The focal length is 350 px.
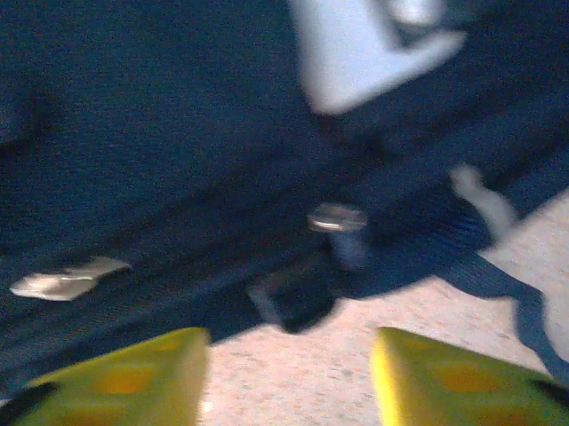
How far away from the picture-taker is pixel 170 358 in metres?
0.073

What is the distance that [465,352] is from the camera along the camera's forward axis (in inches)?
2.88

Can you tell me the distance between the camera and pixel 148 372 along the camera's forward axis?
6.9 centimetres

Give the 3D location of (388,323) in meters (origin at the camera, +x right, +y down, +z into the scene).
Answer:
(0.061, 0.064, 0.206)

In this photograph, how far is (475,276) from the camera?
200mm

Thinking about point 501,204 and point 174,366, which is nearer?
point 174,366

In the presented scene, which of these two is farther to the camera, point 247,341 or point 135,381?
point 247,341

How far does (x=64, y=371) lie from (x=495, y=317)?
0.230 m

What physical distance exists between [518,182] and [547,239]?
88 mm

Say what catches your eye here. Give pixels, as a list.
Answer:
- backpack (160, 133)

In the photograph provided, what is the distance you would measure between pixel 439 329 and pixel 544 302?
7.2 cm

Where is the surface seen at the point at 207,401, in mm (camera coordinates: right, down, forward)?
(-44, 104, 194)

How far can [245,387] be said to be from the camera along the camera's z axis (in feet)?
0.645

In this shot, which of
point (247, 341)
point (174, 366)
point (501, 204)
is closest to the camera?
point (174, 366)

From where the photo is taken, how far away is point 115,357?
73mm

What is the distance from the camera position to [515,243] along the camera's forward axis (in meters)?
0.213

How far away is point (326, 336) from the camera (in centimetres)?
20.1

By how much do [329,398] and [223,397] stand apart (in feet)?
0.202
